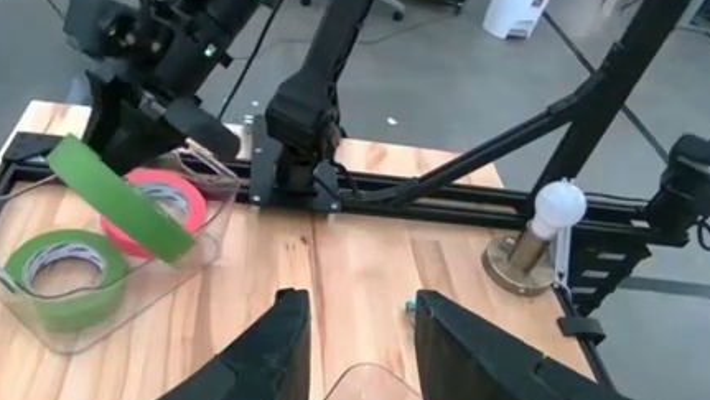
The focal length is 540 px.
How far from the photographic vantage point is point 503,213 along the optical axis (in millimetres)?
830

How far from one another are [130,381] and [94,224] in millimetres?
224

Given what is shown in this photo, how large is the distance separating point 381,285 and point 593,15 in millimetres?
4521

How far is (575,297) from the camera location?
0.930 meters

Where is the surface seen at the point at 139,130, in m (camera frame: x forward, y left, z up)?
(0.401, 0.166, 0.053)

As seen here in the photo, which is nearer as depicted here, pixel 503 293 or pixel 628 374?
pixel 503 293

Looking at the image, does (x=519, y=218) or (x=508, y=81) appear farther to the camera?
(x=508, y=81)

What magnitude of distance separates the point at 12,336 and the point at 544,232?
622mm

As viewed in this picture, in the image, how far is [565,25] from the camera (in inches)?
163.83

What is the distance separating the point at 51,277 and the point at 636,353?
6.304 feet

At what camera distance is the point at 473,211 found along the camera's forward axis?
81.5cm

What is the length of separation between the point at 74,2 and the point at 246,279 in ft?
1.186

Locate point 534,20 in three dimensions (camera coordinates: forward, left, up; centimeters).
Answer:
(380.0, -122.1, 122.6)

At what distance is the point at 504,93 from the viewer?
3.137 metres

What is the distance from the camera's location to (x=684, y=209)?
0.858 metres

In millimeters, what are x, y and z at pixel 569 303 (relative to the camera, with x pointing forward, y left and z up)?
(731, -286, -141)

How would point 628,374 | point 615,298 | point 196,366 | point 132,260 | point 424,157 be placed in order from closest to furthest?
1. point 196,366
2. point 132,260
3. point 424,157
4. point 628,374
5. point 615,298

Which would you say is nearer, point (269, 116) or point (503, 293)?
point (269, 116)

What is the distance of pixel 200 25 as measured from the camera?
1.287 feet

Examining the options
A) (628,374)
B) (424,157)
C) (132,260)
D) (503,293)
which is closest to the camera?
(132,260)

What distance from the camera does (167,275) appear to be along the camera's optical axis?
60.1cm

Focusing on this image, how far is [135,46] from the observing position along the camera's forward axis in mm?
364

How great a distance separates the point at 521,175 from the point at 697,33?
3.919 m
